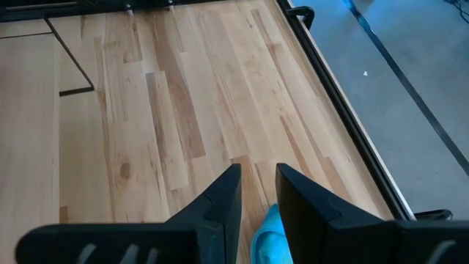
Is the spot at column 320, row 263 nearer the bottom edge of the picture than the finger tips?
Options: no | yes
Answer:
yes
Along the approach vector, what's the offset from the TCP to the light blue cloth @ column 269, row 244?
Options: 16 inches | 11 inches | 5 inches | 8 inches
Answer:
8 inches
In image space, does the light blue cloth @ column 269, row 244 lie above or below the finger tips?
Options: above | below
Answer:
below
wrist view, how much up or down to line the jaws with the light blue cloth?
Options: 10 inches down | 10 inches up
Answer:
10 inches down
